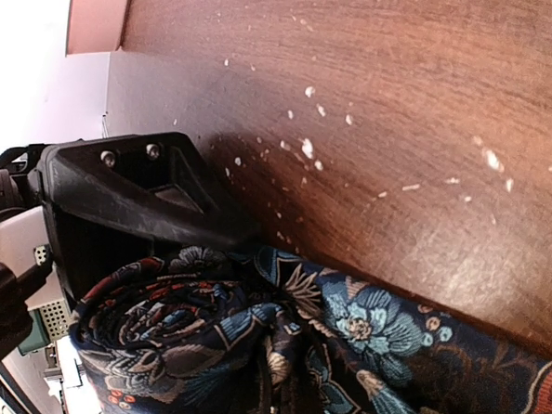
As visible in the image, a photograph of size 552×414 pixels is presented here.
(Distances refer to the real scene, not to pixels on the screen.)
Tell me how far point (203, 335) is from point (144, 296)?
0.028 m

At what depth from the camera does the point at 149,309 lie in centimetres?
8.2

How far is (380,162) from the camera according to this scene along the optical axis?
0.215ft

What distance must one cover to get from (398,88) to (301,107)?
0.104ft

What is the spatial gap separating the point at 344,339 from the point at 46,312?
951 millimetres

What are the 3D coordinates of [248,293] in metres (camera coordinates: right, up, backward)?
(-0.008, -0.026, -0.091)

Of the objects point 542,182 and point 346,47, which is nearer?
point 542,182

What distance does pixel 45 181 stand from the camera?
10.3 cm

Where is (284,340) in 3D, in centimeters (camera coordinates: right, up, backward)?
(0.2, -3.3, -7.3)

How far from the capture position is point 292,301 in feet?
0.272

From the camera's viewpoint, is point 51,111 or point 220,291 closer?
point 220,291

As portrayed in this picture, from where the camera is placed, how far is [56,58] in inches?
20.06

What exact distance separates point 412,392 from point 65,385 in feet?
12.885

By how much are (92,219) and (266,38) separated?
8.6 cm

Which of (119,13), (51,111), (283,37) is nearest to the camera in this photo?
(283,37)

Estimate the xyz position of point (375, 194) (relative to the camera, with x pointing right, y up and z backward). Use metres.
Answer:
(0.022, 0.003, -0.067)

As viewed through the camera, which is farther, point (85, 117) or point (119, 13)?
point (85, 117)

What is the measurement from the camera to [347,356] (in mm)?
64

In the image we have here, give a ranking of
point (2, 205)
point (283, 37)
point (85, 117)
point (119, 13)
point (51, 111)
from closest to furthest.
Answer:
point (283, 37)
point (2, 205)
point (119, 13)
point (51, 111)
point (85, 117)

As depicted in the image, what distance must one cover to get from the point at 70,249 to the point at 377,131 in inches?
4.84

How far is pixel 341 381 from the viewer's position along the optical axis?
6.2 centimetres

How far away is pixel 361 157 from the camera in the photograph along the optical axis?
7.0 centimetres

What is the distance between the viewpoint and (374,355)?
0.205ft
